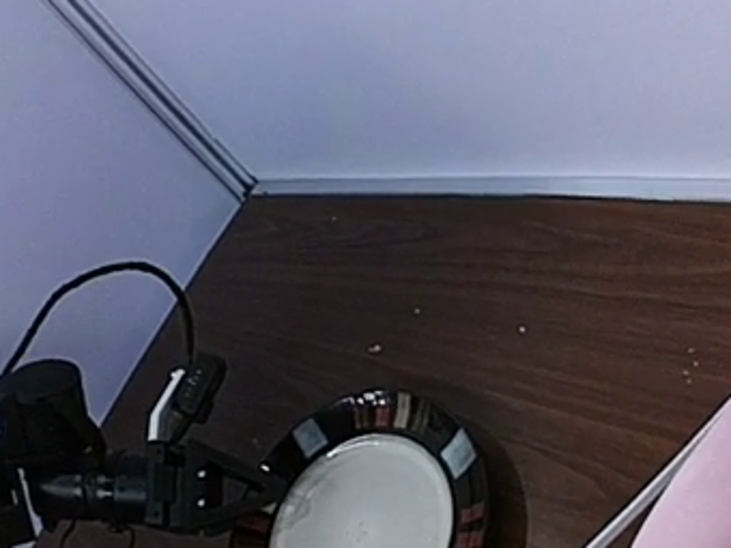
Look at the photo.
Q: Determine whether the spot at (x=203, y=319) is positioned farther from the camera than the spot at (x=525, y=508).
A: yes
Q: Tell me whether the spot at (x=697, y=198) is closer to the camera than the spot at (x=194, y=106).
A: yes
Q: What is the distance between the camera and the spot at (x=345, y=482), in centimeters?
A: about 54.3 cm
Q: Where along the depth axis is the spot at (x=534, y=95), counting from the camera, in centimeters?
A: about 57.6 cm
